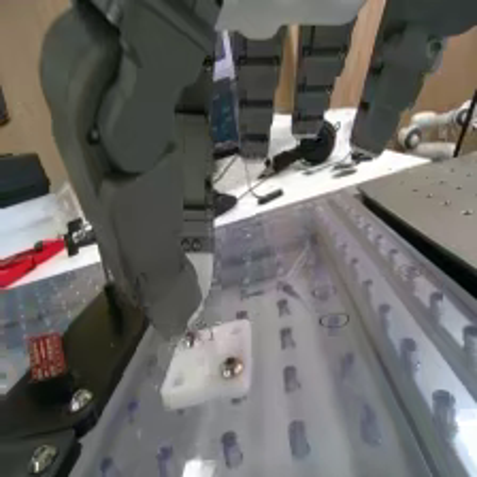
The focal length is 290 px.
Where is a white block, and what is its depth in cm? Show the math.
Position in the image: (203, 382)
Endpoints: (166, 373), (252, 354)
Size in pixels = sqrt((252 - 166)**2 + (373 - 354)**2) = 88 px
Actual size ~ 4.1 cm
Depth = focal length * actual size / size in pixels = 290 * 4.1 / 88 = 13.5 cm
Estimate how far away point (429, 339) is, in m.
0.121
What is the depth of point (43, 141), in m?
2.744
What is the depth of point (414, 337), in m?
0.125
